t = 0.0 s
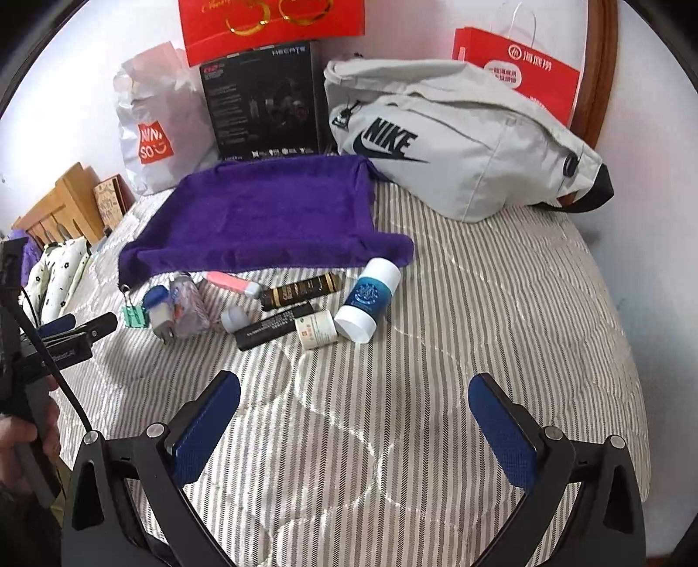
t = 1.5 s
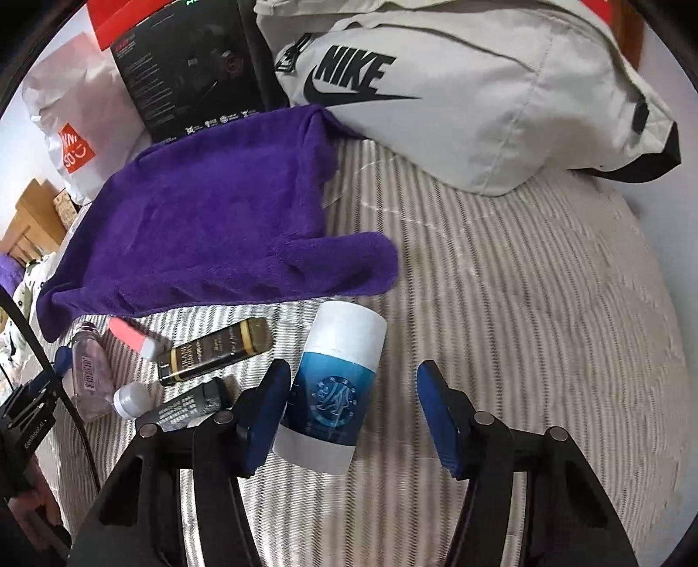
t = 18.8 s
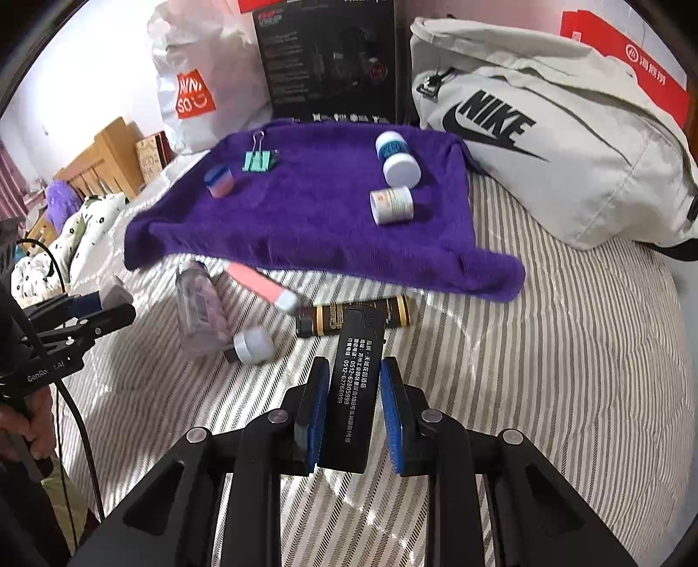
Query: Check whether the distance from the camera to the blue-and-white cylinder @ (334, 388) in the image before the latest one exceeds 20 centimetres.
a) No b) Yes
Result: a
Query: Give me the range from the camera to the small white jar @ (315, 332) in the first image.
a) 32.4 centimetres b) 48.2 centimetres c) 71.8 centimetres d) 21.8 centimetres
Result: d
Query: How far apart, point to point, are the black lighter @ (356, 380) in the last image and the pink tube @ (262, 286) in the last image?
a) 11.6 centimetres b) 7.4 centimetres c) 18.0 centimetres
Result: a
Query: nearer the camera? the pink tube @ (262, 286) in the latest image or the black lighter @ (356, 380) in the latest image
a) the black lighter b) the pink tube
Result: a
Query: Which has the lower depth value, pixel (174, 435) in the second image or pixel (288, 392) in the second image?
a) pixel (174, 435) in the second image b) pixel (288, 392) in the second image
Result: a
